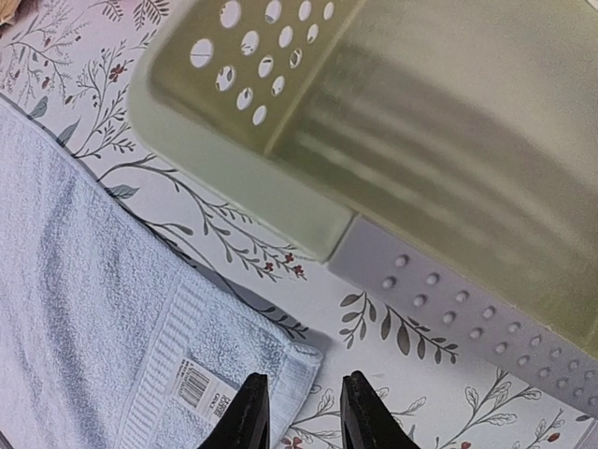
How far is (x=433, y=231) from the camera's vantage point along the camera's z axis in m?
0.128

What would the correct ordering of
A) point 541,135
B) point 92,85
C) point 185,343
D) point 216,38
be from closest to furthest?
point 216,38 < point 541,135 < point 185,343 < point 92,85

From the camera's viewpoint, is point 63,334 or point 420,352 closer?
point 420,352

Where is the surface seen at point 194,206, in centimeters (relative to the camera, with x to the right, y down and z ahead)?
(-5.2, -0.8, 15.2)

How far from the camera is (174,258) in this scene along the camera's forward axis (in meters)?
0.153

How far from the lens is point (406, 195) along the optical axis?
0.131 metres

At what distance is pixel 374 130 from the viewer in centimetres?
13.5

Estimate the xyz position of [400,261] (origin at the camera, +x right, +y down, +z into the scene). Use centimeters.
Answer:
(1.7, 0.7, 5.2)

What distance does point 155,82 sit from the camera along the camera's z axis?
68mm

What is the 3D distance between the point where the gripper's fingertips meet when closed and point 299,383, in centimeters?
4.9

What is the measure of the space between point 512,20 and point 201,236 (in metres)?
0.204

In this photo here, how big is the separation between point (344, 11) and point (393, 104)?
0.054 metres

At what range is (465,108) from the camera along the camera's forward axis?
12.7 centimetres

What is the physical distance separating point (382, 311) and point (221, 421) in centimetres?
8.7

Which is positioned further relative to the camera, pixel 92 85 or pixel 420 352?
pixel 92 85

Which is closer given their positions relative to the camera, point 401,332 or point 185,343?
point 401,332

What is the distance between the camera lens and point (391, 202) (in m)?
0.132

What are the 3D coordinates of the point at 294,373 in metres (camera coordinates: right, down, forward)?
(-0.003, 0.070, 0.137)

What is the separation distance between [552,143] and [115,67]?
26.1 centimetres

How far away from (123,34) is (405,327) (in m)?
0.252

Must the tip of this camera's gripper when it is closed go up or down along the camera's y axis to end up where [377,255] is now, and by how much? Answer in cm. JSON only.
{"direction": "up", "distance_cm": 4.7}

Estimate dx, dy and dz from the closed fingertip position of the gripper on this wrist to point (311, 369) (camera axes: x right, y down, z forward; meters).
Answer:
(0.004, 0.015, 0.043)

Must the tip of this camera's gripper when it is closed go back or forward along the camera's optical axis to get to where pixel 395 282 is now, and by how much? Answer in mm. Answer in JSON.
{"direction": "back", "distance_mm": 41}

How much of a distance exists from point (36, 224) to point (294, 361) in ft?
0.676

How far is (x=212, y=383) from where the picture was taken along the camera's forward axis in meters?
0.145

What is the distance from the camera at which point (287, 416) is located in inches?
5.38

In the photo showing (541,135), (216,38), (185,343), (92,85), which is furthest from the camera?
(92,85)
